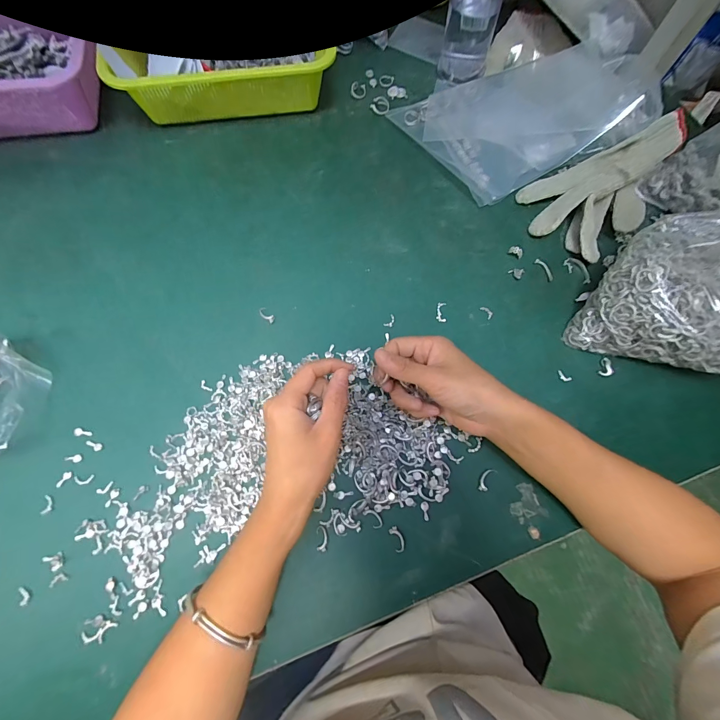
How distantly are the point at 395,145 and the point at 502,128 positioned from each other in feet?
0.462

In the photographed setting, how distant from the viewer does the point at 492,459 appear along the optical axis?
1.089 ft

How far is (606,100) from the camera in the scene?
0.412 metres

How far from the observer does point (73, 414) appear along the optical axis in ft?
1.109

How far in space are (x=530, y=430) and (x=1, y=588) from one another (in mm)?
449

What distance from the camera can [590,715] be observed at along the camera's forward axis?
0.680 ft

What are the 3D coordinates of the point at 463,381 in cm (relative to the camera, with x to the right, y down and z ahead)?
(7.9, 1.6, 26.7)

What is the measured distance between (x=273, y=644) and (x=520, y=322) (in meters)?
0.376

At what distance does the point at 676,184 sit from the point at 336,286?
0.412 metres

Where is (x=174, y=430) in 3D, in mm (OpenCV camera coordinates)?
(-178, 68, 335)

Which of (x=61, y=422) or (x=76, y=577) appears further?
(x=61, y=422)

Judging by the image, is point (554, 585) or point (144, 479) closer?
point (144, 479)

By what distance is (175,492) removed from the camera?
1.037 ft

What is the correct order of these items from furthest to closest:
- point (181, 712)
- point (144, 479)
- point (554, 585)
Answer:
point (554, 585)
point (144, 479)
point (181, 712)

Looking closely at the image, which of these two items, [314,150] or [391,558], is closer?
[391,558]

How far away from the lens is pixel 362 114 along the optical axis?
1.553 feet

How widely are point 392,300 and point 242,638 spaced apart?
1.040 feet

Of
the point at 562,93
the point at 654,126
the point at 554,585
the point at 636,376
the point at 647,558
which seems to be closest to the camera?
the point at 647,558

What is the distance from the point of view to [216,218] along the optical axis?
41.1cm

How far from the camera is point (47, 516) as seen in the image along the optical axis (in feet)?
1.008

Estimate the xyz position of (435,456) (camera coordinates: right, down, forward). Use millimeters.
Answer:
(71, 91, 330)

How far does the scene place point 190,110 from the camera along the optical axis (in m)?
0.432
